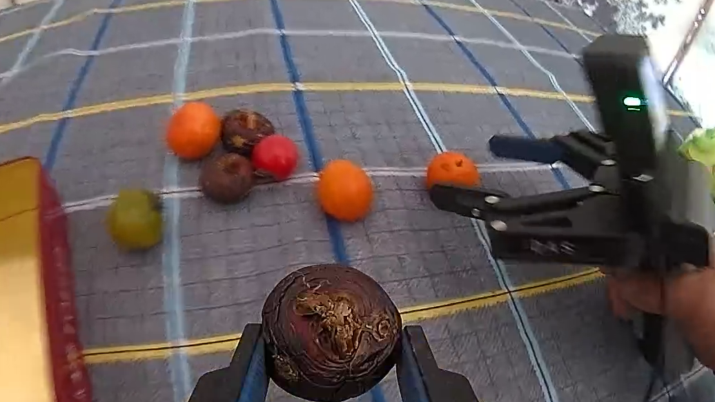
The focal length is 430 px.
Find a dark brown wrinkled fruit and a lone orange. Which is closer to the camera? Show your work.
Dark brown wrinkled fruit: pixel (332, 329), depth ≈ 10.7 cm
Lone orange: pixel (343, 190), depth ≈ 25.2 cm
Comparison: 10.7 < 25.2
Answer: dark brown wrinkled fruit
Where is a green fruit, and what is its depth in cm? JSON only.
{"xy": [134, 218], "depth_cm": 22.1}
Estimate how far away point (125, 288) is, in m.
0.223
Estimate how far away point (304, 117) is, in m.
0.331
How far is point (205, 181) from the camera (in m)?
0.258
